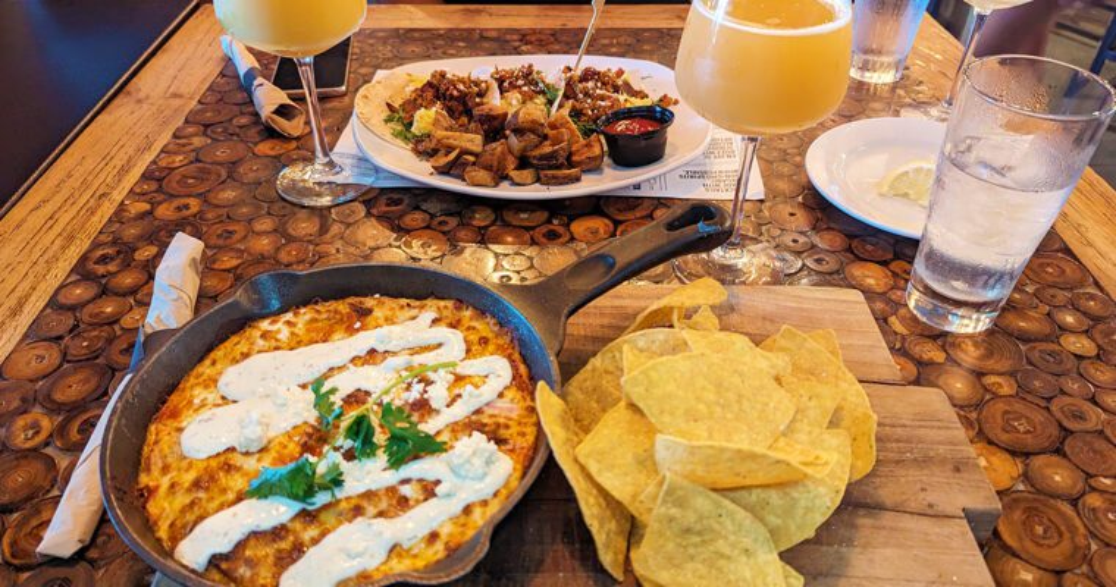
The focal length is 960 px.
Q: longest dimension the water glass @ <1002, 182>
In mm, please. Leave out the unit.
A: 144
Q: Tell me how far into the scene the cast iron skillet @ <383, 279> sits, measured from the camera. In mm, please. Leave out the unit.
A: 473
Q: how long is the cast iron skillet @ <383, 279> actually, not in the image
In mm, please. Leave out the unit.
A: 307
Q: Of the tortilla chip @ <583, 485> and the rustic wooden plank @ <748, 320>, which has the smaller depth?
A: tortilla chip
